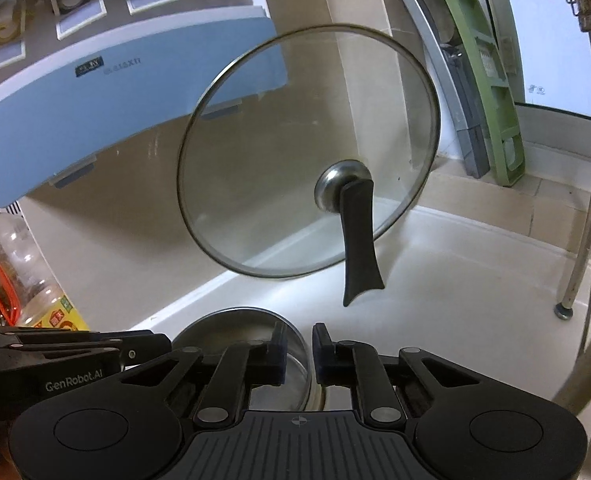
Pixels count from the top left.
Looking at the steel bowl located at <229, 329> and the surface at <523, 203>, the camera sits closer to the steel bowl located at <229, 329>.
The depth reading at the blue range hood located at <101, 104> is 18 centimeters.
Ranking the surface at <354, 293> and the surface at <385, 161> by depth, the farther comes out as the surface at <385, 161>.
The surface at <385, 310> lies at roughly 34 centimeters from the camera.
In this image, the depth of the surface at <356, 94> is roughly 41 centimeters.
